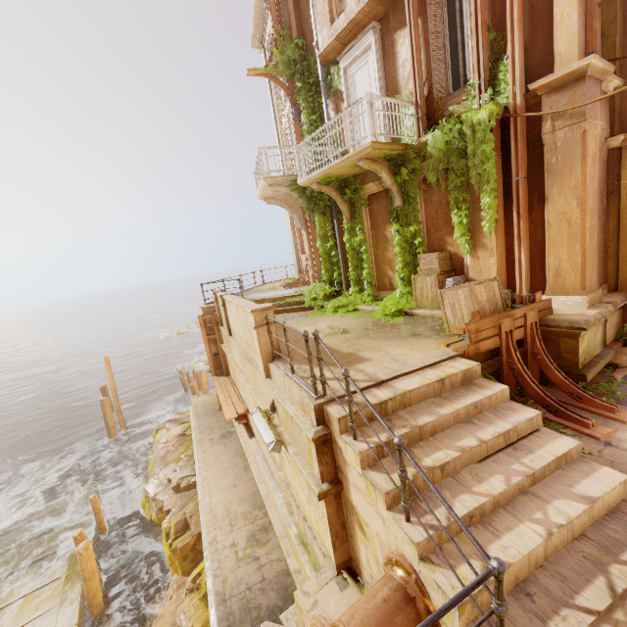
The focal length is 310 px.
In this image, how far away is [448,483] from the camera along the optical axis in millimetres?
3691

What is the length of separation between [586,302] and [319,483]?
614cm

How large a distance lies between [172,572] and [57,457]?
54.2ft

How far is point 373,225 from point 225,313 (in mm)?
6121

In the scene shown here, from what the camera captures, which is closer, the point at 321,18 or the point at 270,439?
the point at 270,439

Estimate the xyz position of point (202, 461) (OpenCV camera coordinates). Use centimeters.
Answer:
(-400, 534, 1129)

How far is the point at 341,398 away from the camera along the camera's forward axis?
4711mm

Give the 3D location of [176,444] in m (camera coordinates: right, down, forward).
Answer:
(-6.71, 6.42, 15.40)

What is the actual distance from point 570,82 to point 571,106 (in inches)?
17.9

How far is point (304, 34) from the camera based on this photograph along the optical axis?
37.9 ft

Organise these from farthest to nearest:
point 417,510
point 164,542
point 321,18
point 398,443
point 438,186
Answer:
point 164,542
point 321,18
point 438,186
point 417,510
point 398,443

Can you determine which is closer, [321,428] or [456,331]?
[321,428]

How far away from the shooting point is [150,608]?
945cm

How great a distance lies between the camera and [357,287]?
11.5 metres

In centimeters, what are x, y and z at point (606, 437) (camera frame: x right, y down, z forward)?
(433, 183, 463)

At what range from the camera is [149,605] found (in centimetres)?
957

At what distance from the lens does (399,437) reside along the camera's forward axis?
10.2 ft

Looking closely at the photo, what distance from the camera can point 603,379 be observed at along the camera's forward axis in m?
6.20

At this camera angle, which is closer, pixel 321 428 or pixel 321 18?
pixel 321 428

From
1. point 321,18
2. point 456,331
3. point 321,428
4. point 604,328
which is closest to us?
point 321,428

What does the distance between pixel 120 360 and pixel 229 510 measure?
144 ft

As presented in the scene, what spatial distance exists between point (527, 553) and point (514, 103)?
308 inches

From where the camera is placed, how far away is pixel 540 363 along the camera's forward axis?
5.95 metres
